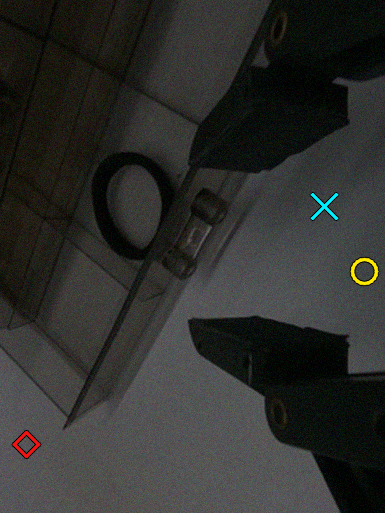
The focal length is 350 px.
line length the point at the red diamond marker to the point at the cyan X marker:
0.246 meters
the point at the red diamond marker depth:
0.235 meters
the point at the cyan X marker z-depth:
0.125 meters
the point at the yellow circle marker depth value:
0.120 meters
